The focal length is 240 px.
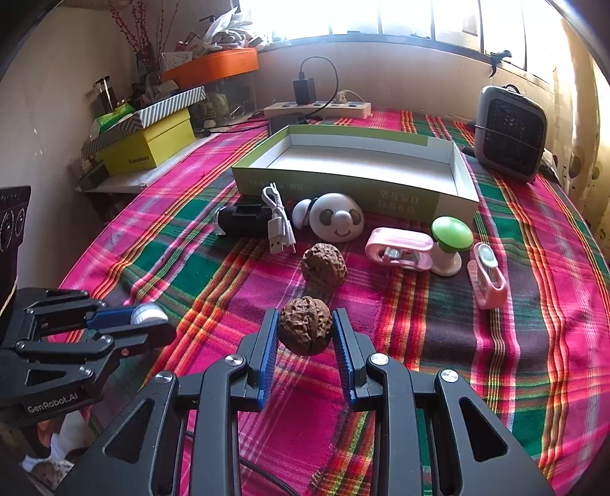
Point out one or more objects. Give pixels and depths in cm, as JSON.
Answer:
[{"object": "walnut", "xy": [305, 326], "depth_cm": 10.6}]

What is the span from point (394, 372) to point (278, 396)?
0.07m

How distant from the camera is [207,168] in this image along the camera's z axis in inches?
13.12

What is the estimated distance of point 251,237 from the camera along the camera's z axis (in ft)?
0.66

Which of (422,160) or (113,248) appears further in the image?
(422,160)

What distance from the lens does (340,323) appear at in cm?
10.3

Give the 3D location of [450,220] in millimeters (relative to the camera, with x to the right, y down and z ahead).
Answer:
(108, -26, 145)

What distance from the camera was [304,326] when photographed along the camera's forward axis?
106 millimetres

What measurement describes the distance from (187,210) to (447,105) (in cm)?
64.9

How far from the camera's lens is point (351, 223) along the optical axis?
17.7cm

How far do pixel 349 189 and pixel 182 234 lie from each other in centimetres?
17.3

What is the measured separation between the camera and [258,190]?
0.24m

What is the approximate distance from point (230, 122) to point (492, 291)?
670 mm

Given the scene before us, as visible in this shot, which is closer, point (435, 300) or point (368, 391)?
point (368, 391)

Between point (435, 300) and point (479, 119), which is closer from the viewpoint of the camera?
point (435, 300)

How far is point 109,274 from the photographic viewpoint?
19.7cm

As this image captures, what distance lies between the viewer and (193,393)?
2.49 inches

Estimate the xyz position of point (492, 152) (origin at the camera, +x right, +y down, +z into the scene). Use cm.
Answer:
(27.3, -15.0, 23.1)
